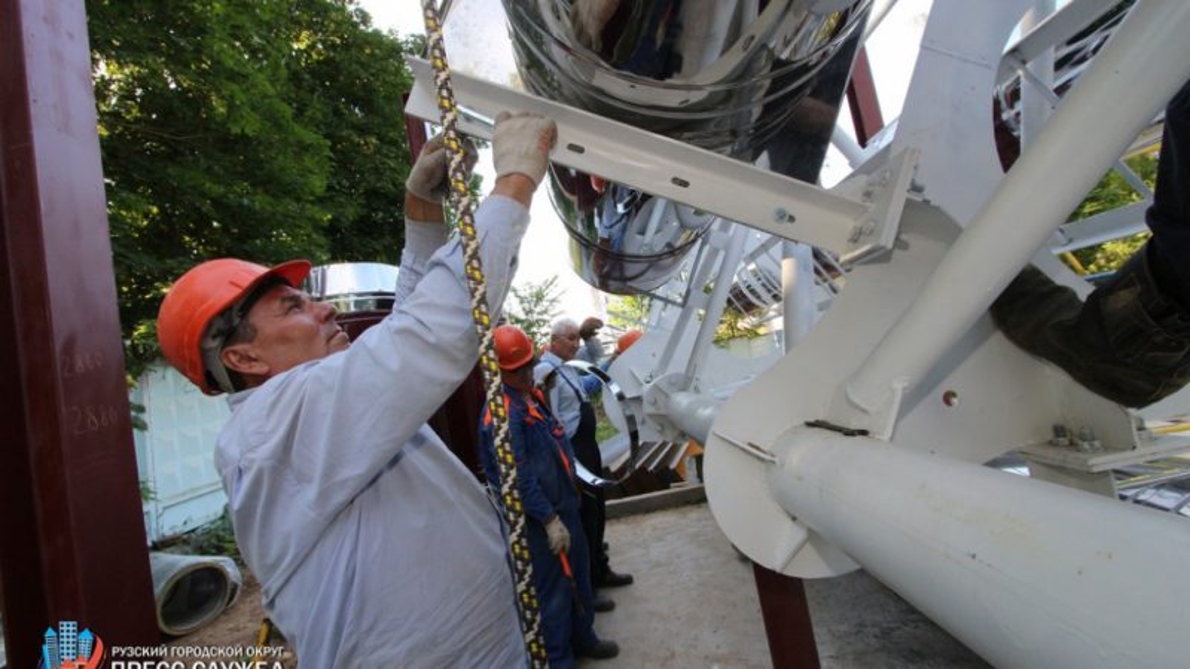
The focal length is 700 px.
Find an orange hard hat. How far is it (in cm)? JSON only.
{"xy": [208, 306], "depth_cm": 123.6}
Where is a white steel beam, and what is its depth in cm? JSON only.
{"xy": [661, 165], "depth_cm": 124.4}
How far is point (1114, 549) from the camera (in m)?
0.697
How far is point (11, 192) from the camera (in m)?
1.702
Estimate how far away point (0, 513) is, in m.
1.709
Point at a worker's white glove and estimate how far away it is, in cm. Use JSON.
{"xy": [522, 144], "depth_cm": 112.5}
